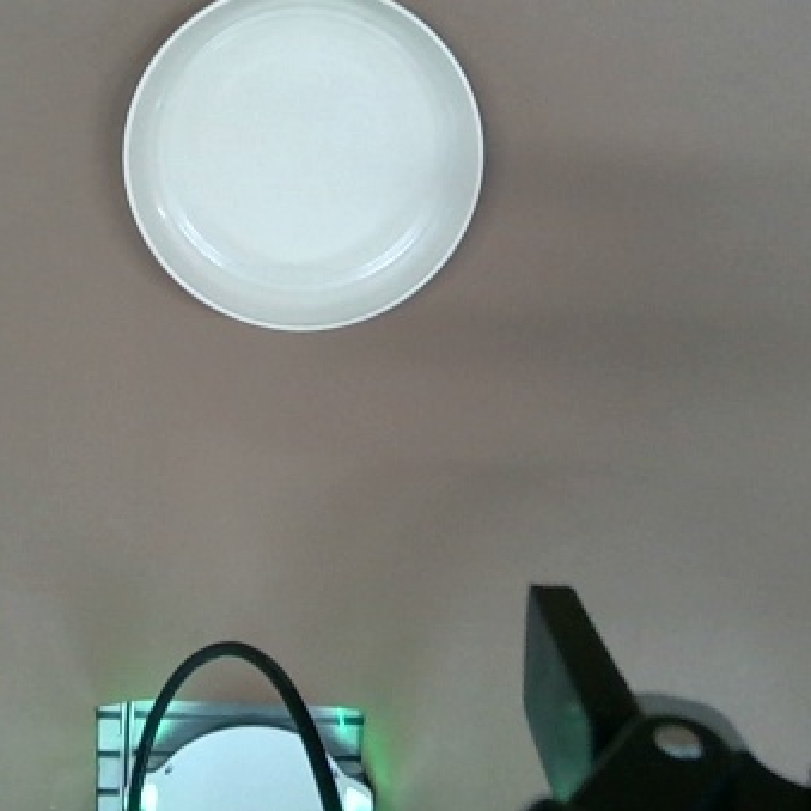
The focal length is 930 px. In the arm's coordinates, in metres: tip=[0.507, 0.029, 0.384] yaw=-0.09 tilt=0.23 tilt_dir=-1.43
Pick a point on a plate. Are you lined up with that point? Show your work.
Plate: at (305, 132)
Where the gripper would land: (261, 149)
Offset right in the picture ≈ 0.025 m
Offset up in the picture ≈ 0.009 m
Picture right, in the arm's axes = (cos(yaw), sin(yaw)) = (cos(-0.09), sin(-0.09)) = (0.996, -0.090)
Picture up, in the arm's axes = (-sin(yaw), cos(yaw)) = (0.090, 0.996)
Move = offset right × picture right + offset up × picture up = 0.025 × (0.996, -0.090) + 0.009 × (0.090, 0.996) = (0.026, 0.007) m
Goal = tip + move = (0.507, 0.029) + (0.026, 0.007) = (0.533, 0.036) m
Distance to move = √(0.026² + 0.007²) = 0.027 m
Lined up (within 0.02 m)? 0.027 ≥ 0.02, so no
